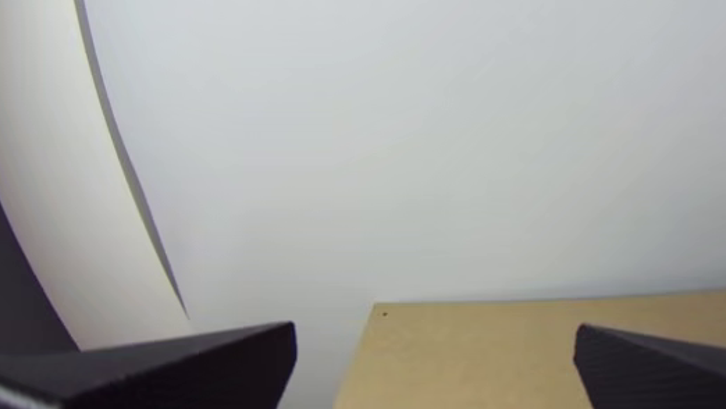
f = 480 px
<question>What's the z-distance of the surface at [410, 182] from the camera?</question>
<answer>25.0 inches, roughly.</answer>
<question>What's the z-distance of the surface at [416, 109] from the camera?</question>
<answer>23.0 inches, roughly.</answer>
<question>What's the z-distance of the surface at [577, 399] from the camera?</question>
<answer>19.0 inches, roughly.</answer>
<question>What's the z-distance of the surface at [626, 15] from the camera?</question>
<answer>17.9 inches, roughly.</answer>
<question>What's the z-distance of the surface at [612, 366] from the camera?</question>
<answer>3.2 inches, roughly.</answer>
<question>What's the z-distance of the surface at [71, 239] from the camera?</question>
<answer>36.3 inches, roughly.</answer>
<question>I want to know how far the surface at [184, 138] is from the camera.</question>
<answer>It's 27.7 inches away.</answer>
